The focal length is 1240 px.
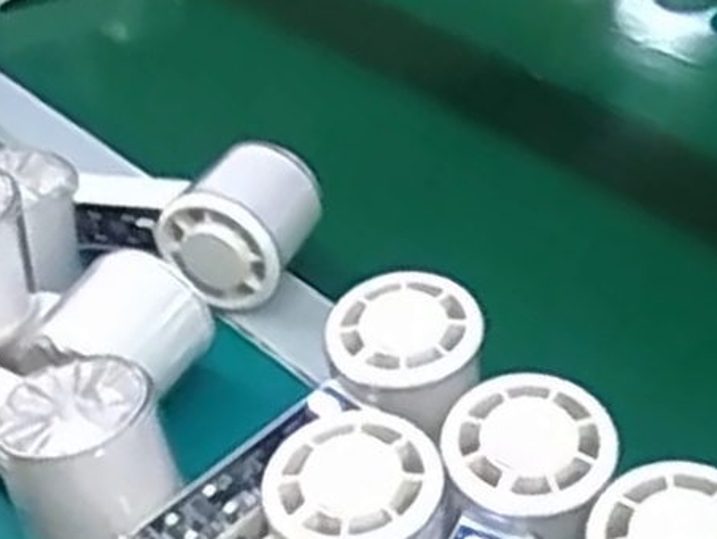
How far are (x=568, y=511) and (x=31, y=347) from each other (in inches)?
8.60

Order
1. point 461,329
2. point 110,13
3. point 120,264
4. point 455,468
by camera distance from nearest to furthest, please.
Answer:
1. point 455,468
2. point 461,329
3. point 120,264
4. point 110,13

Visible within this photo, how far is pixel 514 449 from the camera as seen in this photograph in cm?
40.3

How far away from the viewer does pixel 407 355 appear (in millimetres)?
444

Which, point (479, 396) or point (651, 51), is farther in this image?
point (651, 51)

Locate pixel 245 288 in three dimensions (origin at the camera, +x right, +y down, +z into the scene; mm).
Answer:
(-49, 8, 551)

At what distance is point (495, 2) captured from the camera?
110.3 centimetres

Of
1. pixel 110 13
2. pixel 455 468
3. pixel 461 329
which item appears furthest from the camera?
pixel 110 13

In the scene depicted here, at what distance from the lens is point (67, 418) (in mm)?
428

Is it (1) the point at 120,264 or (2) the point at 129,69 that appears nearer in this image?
(1) the point at 120,264

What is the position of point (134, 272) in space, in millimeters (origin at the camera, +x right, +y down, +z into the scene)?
(-90, 1, 512)

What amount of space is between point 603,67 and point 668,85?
0.08 m

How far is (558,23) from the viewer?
1044mm

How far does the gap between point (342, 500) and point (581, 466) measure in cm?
7.7

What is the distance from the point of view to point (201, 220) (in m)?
0.54

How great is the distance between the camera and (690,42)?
908 mm

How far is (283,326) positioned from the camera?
0.55m

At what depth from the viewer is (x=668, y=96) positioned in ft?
3.23

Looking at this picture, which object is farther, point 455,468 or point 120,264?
point 120,264

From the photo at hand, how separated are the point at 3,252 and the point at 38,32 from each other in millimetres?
541

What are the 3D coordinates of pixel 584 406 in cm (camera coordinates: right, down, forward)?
(7.6, 4.6, 41.3)

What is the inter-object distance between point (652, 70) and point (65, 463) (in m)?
0.69

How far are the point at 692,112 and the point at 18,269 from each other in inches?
25.08
